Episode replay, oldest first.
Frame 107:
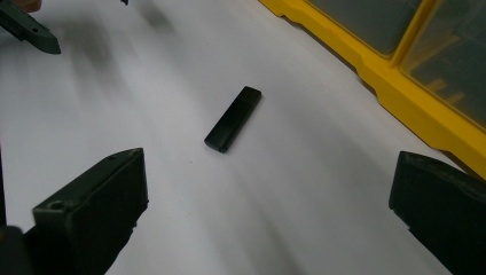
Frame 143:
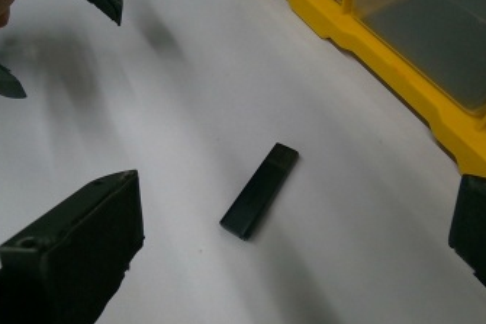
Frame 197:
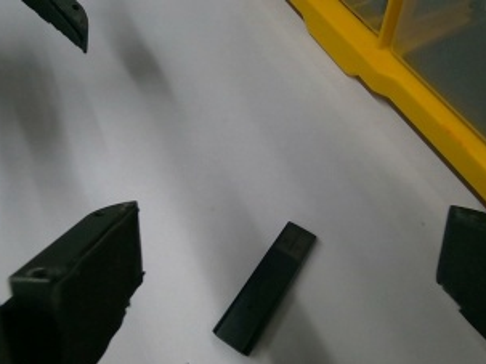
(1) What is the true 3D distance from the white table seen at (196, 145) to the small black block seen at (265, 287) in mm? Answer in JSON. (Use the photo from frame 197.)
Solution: {"result_mm": 95}
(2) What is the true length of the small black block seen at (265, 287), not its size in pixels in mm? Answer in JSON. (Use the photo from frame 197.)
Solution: {"result_mm": 61}
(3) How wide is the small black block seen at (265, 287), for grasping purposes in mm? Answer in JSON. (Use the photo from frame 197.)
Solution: {"result_mm": 17}
